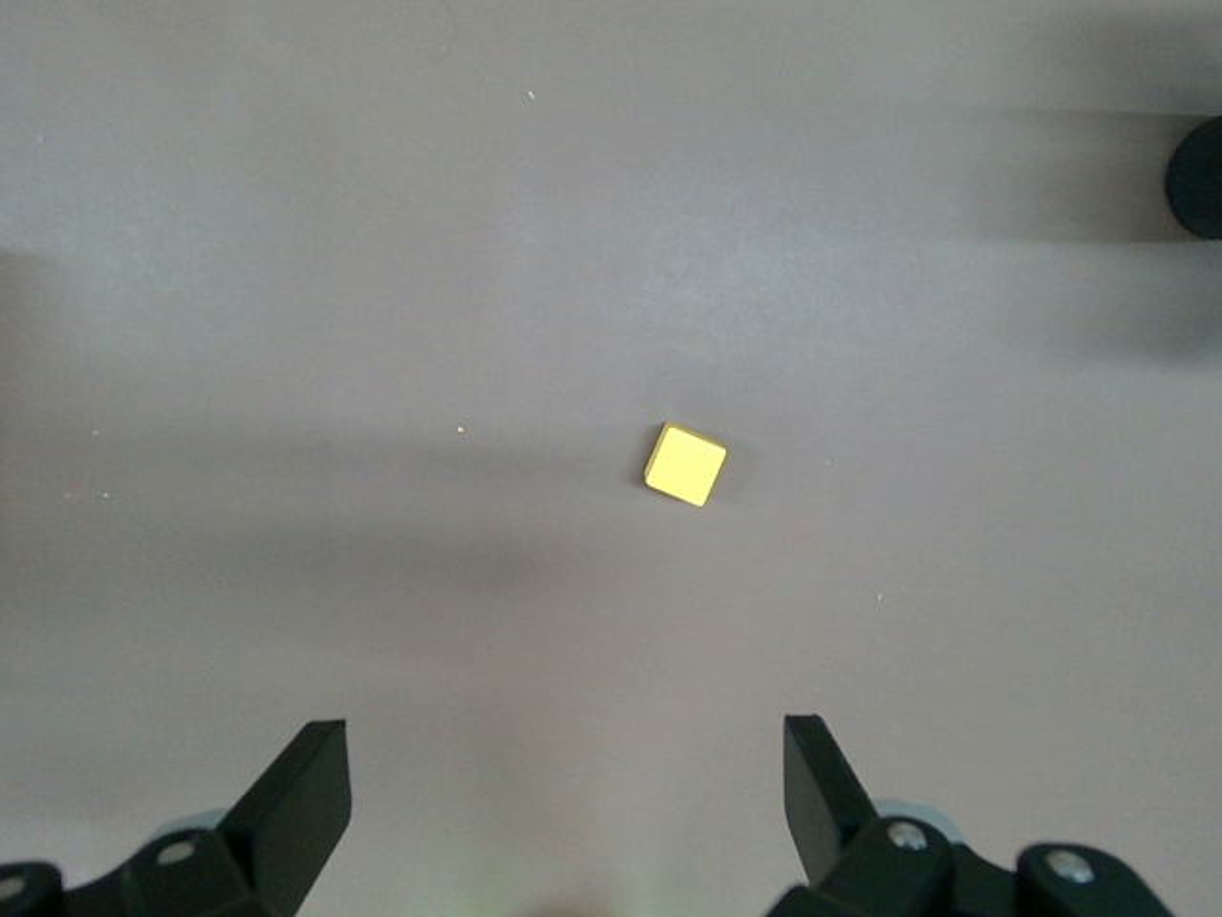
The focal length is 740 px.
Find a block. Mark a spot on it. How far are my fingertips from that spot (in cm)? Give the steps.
Where the fingertips would meet: pixel (567, 730), depth ≈ 16.4 cm
Block: pixel (686, 465), depth ≈ 58.2 cm
Ahead = object depth - fingertip depth = 58.2 - 16.4 = 41.8 cm
Right of the fingertips ≈ 6.6 cm
Down from the fingertips ≈ -5.7 cm
Distance = sqrt(ahead^2 + right^2 + down^2) = sqrt(41.8^2 + 6.6^2 + (-5.7)^2) = 42.7 cm
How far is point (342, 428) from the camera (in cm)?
62.6
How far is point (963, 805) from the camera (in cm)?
67.5
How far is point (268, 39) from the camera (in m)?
0.58
